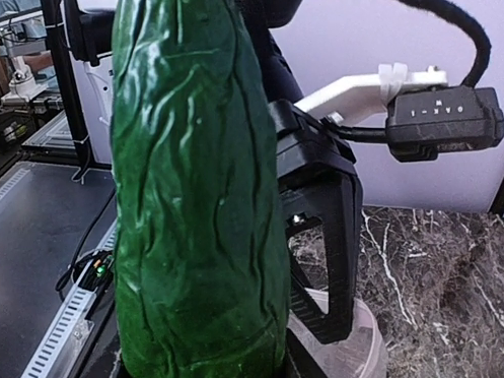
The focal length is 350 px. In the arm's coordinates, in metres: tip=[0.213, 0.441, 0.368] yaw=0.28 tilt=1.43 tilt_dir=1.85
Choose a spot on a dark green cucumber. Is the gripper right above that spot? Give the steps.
Dark green cucumber: pixel (204, 282)
Going straight down, the gripper lands at: (205, 343)
Gap right in the picture ≈ 0.002 m
Gap up in the picture ≈ -0.008 m, ignoring height (the point only appears above the landing spot because of the viewpoint)
Picture right, in the arm's axes = (cos(yaw), sin(yaw)) = (cos(0.28), sin(0.28)) = (0.961, 0.276)
Picture up, in the arm's axes = (-sin(yaw), cos(yaw)) = (-0.276, 0.961)
Move = gap right × picture right + gap up × picture up = 0.002 × (0.961, 0.276) + (-0.008) × (-0.276, 0.961) = (0.004, -0.007) m
Target = tip + move = (0.213, 0.441) + (0.004, -0.007) = (0.217, 0.434) m
Length of the move = √(0.004² + (-0.007)²) = 0.008 m
Lined up (within 0.02 m)? 0.008 < 0.02, so yes
